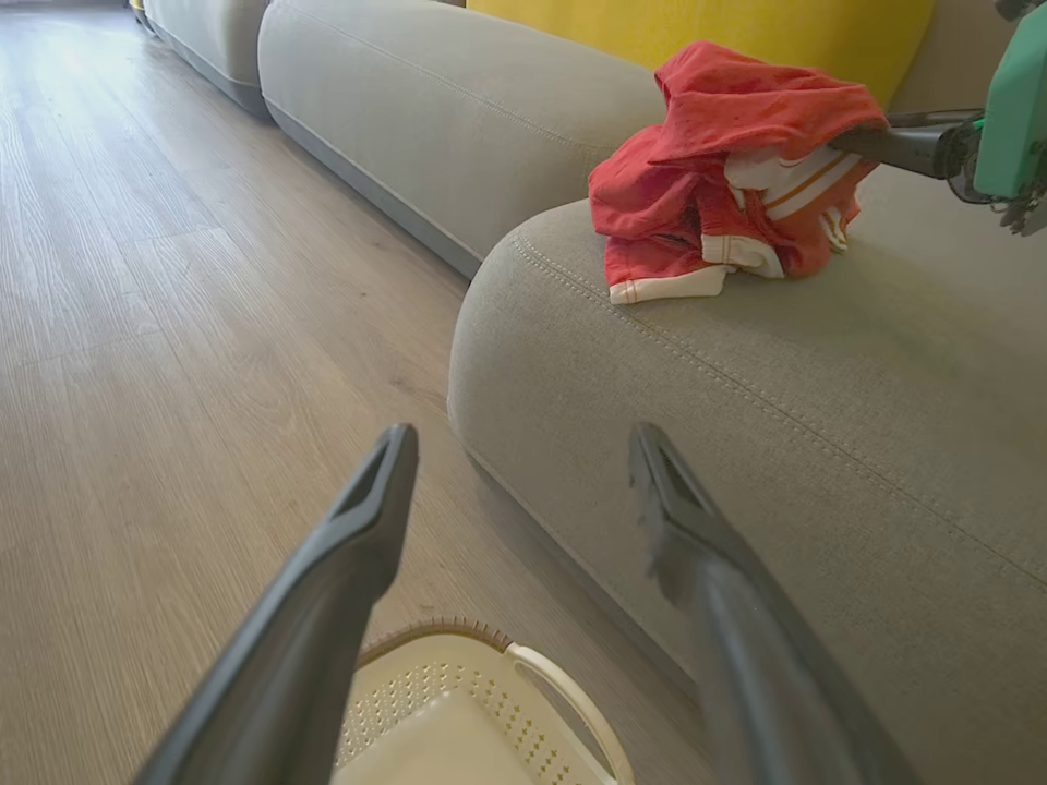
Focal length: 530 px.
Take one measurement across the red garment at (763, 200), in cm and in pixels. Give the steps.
True size ≈ 17.7 cm
Opposite edges: (612, 157), (845, 224)
Size in the image = √((845 − 612)² + (224 − 157)²) = 242 px
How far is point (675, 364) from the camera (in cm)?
35.9
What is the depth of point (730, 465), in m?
0.337
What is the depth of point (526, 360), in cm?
44.0
